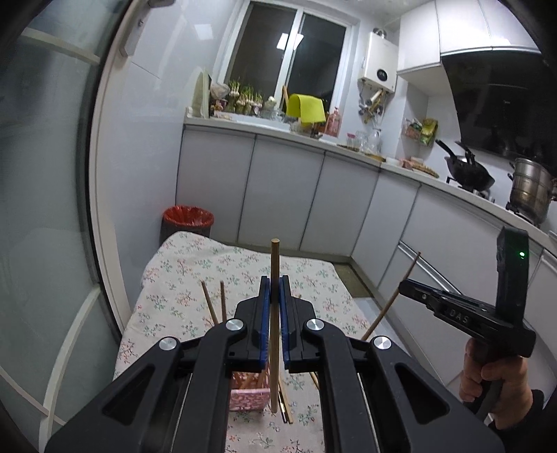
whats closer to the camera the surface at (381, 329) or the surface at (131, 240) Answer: the surface at (131, 240)
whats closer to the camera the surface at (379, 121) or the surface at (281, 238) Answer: the surface at (281, 238)
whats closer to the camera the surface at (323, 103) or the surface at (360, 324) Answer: the surface at (360, 324)
